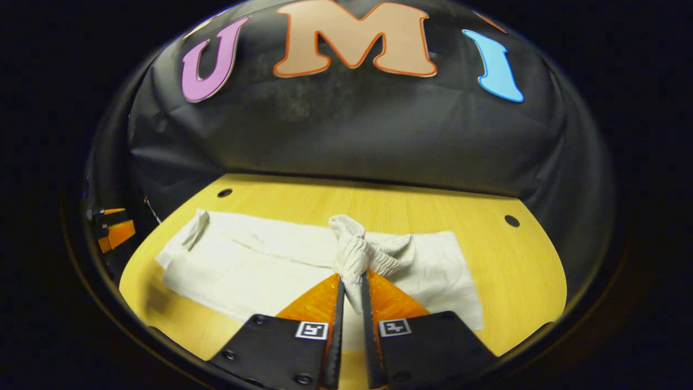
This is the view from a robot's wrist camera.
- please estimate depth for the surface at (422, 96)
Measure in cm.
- around 31 centimetres
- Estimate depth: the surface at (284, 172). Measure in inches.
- around 21 inches
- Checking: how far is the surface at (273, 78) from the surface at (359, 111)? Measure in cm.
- around 24 centimetres
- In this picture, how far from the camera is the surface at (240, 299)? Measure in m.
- around 0.18 metres
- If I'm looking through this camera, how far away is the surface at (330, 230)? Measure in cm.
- around 32 centimetres
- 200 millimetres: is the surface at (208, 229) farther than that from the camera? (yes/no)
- yes
